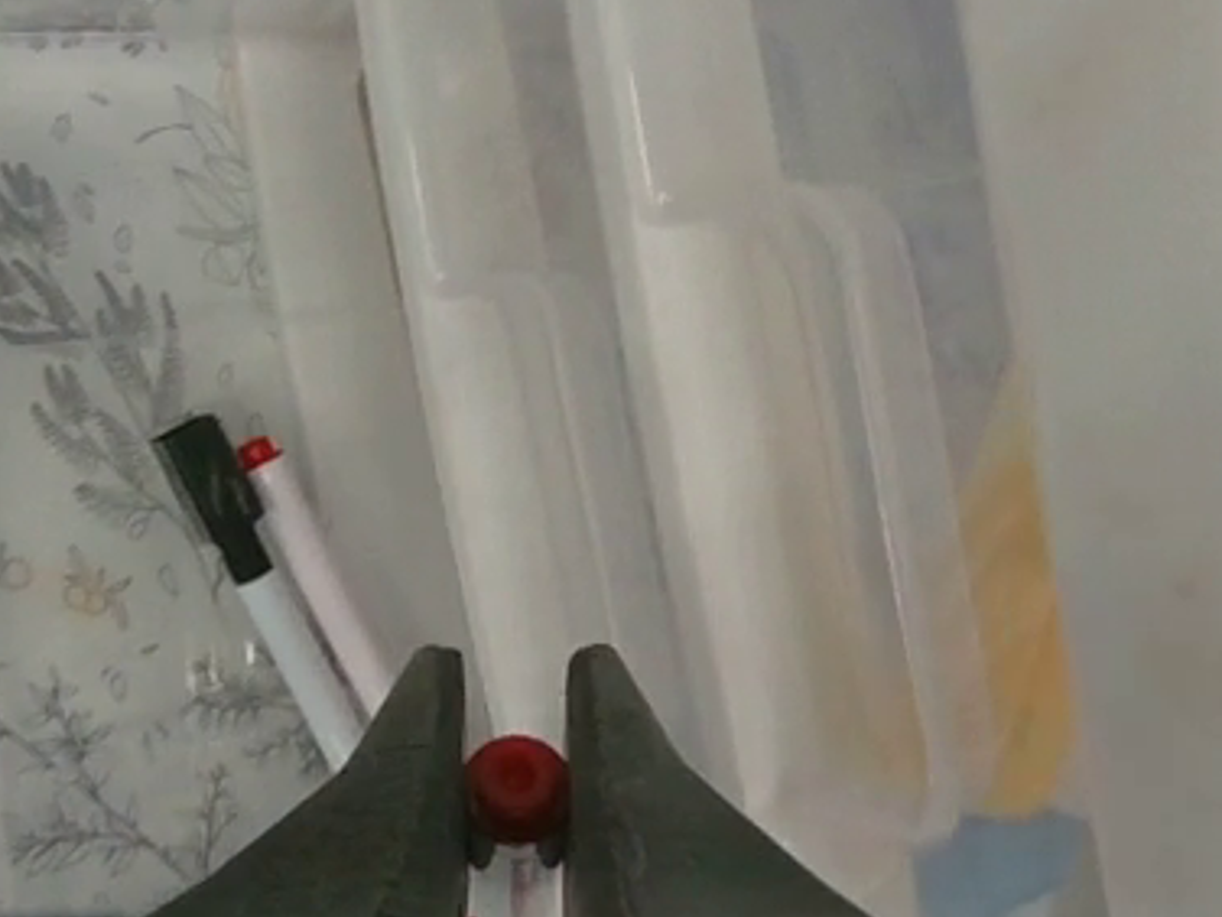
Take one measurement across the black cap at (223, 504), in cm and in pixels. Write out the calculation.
Real size: about 3.4 cm
Edge pixels: (179, 422), (261, 574)
Size in pixels = sqrt((261 - 179)^2 + (574 - 422)^2) = 173 px
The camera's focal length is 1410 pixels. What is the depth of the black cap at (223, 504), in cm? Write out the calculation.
Distance from the camera = focal length * real size / size in pixels = 1410 * 3.4 / 173 = 27.7 cm
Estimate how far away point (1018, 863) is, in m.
0.18
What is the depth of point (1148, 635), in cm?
13.3
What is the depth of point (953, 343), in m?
0.17
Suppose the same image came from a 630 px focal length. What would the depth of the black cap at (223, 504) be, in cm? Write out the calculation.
Distance from the camera = focal length * real size / size in pixels = 630 * 3.4 / 173 = 12.4 cm
